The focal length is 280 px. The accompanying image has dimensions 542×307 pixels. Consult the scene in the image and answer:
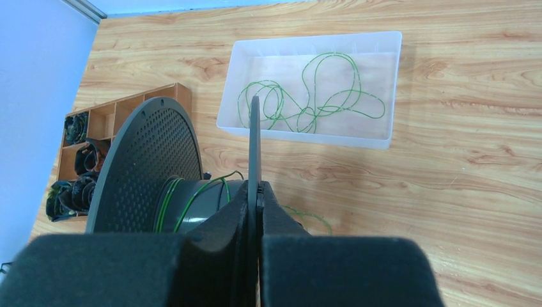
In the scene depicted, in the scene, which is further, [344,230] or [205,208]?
[344,230]

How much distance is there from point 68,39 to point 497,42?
0.981 m

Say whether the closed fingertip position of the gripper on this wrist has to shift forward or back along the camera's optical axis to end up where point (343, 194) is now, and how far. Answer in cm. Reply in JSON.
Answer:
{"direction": "forward", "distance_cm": 29.2}

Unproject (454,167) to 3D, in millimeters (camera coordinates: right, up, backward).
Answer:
(269, -22, -393)

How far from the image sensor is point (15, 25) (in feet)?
2.157

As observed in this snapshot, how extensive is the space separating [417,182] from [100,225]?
1.357 ft

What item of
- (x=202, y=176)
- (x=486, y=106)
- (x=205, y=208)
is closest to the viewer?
(x=205, y=208)

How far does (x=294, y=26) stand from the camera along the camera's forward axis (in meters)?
0.545

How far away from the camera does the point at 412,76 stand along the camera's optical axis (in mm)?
441

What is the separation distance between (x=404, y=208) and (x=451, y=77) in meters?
0.216

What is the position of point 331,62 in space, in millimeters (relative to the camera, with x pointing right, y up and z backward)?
(113, 161, -495)

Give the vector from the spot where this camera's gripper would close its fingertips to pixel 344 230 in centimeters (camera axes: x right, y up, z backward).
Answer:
(12.5, -10.4, -28.0)

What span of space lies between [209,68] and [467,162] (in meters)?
0.505

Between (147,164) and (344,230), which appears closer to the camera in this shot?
(147,164)

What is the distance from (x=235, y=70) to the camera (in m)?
0.528

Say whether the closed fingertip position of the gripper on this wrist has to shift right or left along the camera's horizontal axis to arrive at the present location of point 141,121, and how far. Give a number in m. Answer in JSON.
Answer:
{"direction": "left", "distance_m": 0.062}

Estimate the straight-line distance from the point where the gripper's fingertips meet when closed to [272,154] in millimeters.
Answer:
354

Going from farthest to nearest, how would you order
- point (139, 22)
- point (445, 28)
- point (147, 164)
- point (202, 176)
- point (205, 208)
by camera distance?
point (139, 22) > point (445, 28) > point (202, 176) > point (205, 208) > point (147, 164)

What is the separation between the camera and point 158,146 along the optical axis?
16.2 cm

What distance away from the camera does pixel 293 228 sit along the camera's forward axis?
83 mm

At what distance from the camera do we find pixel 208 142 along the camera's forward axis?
56.0 centimetres

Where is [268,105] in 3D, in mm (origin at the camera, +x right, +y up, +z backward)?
(-1, 87, -523)

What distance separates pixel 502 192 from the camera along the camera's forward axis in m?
0.366

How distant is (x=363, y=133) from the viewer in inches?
17.68

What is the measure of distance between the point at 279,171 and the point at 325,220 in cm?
11.4

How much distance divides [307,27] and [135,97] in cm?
39.7

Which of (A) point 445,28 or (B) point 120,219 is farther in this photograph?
(A) point 445,28
